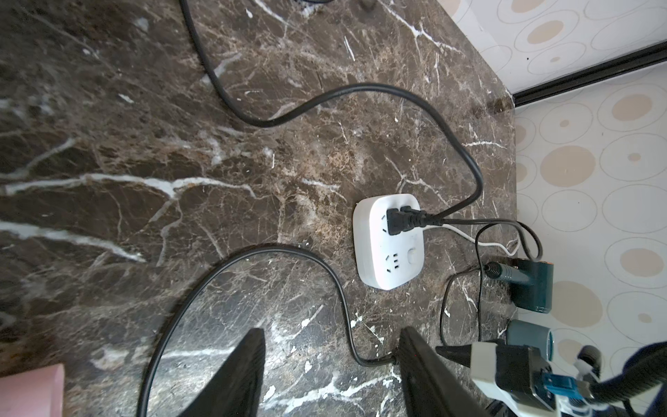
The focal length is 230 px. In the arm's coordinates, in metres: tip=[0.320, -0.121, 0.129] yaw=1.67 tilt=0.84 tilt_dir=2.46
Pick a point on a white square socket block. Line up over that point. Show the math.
White square socket block: pixel (390, 256)
Spot straight below the gripper: (240, 286)
Gap right in the picture ≈ 0.153 m
Gap up in the picture ≈ 0.014 m
Picture right, in the arm's axes = (cos(yaw), sin(yaw)) = (cos(1.67), sin(1.67)) = (-0.099, 0.995)
Picture up, in the arm's axes = (-sin(yaw), cos(yaw)) = (-0.995, -0.099)
Move = gap right · picture right + gap up · picture up = 0.153 · (-0.099, 0.995) + 0.014 · (-0.995, -0.099) = (-0.029, 0.151) m
New position = tip + move = (0.320, -0.121) + (-0.029, 0.151) = (0.291, 0.030) m
Length of the move = √((-0.029)² + 0.151²) = 0.154 m
Already lined up (within 0.02 m)? 0.154 ≥ 0.02, so no
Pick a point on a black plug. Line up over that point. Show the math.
Black plug: pixel (404, 219)
Spot straight below the gripper: (240, 286)
Gap right in the picture ≈ 0.159 m
Gap up in the picture ≈ 0.053 m
Picture right, in the arm's axes = (cos(yaw), sin(yaw)) = (cos(1.67), sin(1.67)) = (-0.099, 0.995)
Picture up, in the arm's axes = (-sin(yaw), cos(yaw)) = (-0.995, -0.099)
Move = gap right · picture right + gap up · picture up = 0.159 · (-0.099, 0.995) + 0.053 · (-0.995, -0.099) = (-0.068, 0.153) m
New position = tip + move = (0.320, -0.121) + (-0.068, 0.153) = (0.252, 0.032) m
Length of the move = √((-0.068)² + 0.153²) = 0.167 m
Already lined up (within 0.02 m)? 0.167 ≥ 0.02, so no
